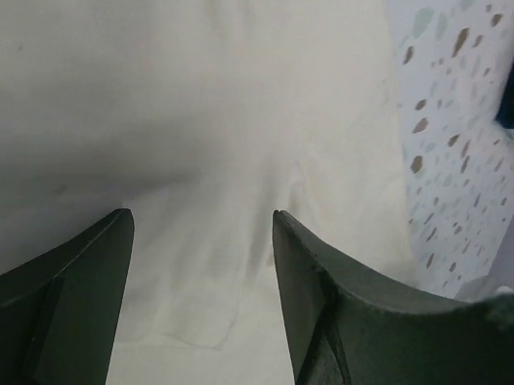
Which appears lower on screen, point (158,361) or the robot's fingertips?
Point (158,361)
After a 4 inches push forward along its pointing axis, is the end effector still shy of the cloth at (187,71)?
No
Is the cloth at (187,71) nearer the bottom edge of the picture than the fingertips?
No
